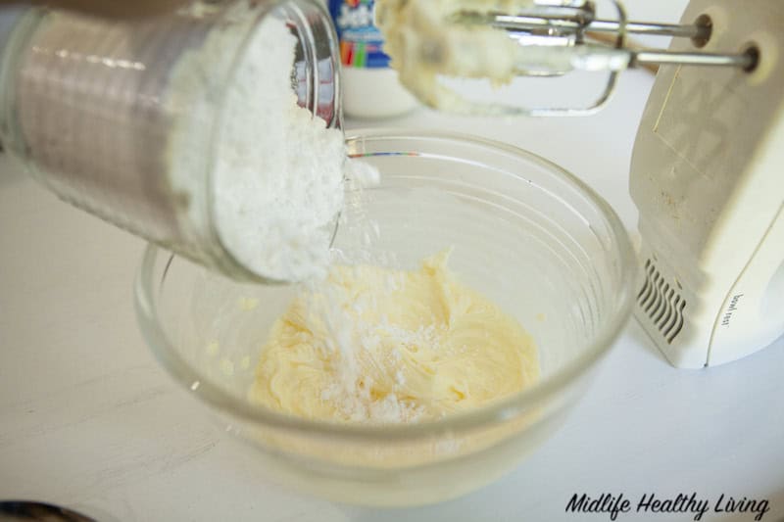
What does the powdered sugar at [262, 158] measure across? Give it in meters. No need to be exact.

About 0.07 m

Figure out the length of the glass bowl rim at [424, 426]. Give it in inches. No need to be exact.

About 7 in

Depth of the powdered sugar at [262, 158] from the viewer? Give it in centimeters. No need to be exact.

About 36 cm

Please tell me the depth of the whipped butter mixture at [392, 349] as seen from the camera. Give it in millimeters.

About 439 mm

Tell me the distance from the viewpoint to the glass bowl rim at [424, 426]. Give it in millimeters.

About 326 mm

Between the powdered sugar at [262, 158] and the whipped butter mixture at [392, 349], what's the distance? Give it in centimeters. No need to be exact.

About 13 cm

